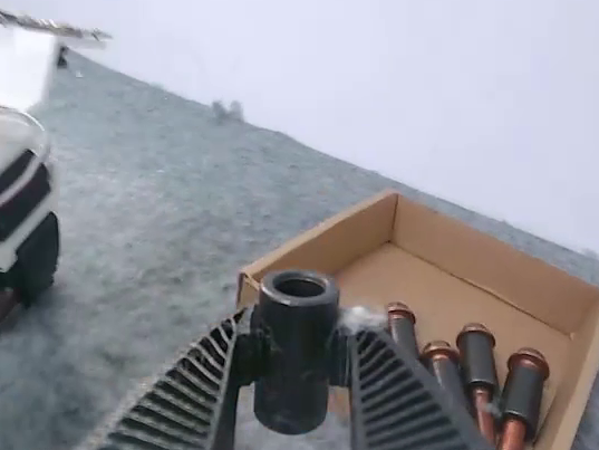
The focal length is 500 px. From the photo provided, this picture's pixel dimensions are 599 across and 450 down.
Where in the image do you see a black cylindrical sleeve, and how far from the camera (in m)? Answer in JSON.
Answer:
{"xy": [292, 317], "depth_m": 0.104}

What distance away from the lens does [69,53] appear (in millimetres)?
620

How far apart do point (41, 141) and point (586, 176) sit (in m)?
0.363

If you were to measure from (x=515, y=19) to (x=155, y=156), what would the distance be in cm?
30.0

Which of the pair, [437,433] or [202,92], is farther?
[202,92]

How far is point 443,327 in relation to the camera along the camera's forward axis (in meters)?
0.289

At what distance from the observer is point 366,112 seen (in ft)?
1.466

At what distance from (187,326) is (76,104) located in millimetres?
322

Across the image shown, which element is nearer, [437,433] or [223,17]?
[437,433]

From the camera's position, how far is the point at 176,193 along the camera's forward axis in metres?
0.379

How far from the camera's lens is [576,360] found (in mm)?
249

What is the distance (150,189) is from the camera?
37.8 cm

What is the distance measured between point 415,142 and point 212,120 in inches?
8.13

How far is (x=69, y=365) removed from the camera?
0.235 metres

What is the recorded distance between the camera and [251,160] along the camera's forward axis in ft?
1.461

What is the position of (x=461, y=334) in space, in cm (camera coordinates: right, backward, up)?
(8.6, -26.4, -5.8)

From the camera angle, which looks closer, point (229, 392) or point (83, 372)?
point (229, 392)

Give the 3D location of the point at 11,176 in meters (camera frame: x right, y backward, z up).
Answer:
(-0.106, -0.191, 0.018)
